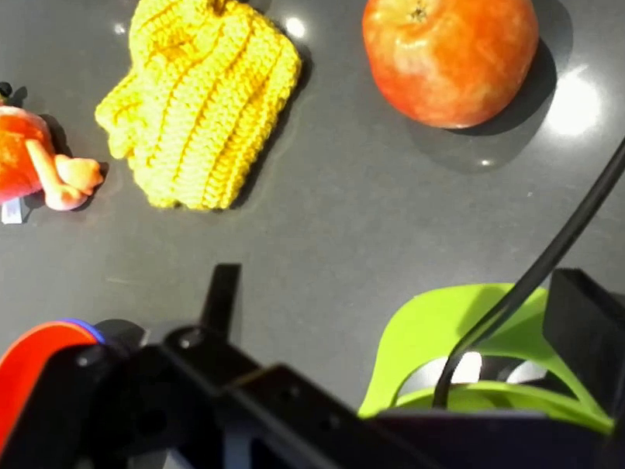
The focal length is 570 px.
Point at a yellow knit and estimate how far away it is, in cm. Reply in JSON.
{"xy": [206, 103], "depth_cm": 40.1}
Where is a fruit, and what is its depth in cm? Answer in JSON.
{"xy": [450, 41], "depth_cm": 27.1}
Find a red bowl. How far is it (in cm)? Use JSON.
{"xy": [17, 382], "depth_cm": 45.1}
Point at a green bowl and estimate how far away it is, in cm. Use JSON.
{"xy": [416, 331], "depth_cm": 24.4}
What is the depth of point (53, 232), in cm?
53.9
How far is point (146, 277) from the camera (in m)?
0.460
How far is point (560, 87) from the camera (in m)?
0.313
